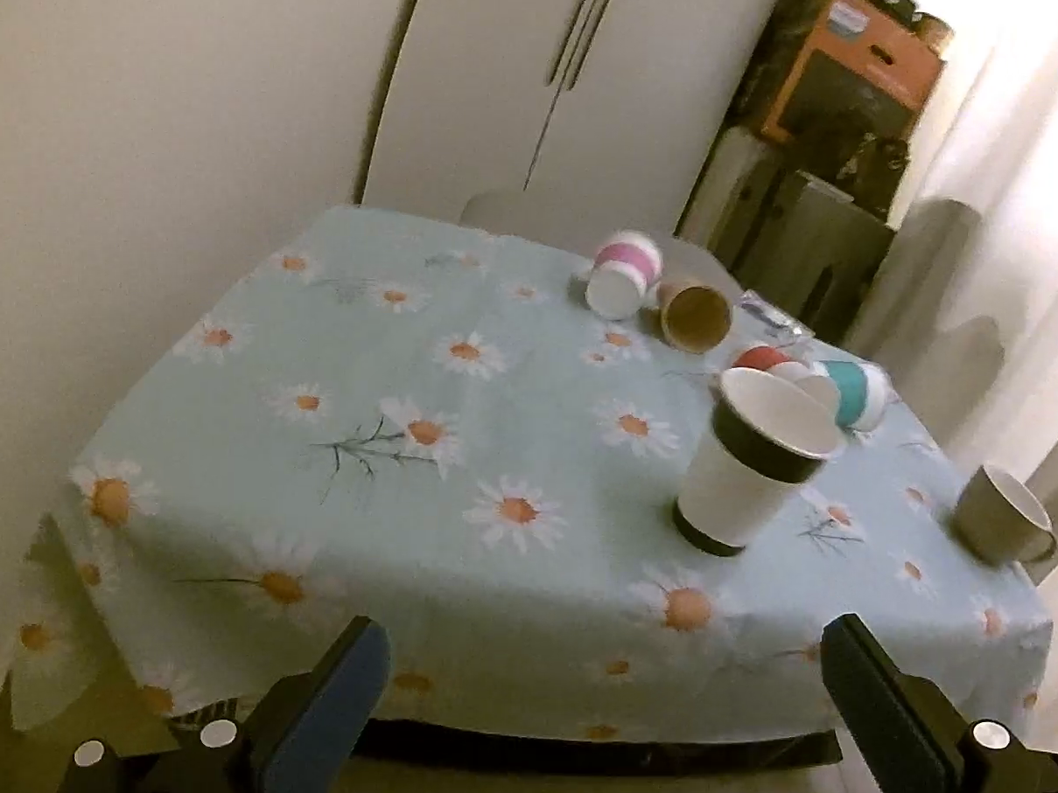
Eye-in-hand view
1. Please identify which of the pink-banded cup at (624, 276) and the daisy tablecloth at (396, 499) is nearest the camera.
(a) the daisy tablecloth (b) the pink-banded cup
(a)
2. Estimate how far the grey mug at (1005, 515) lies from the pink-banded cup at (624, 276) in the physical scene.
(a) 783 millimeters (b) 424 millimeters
(b)
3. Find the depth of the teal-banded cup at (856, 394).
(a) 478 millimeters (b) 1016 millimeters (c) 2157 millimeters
(a)
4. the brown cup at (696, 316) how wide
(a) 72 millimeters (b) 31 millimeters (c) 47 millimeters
(a)
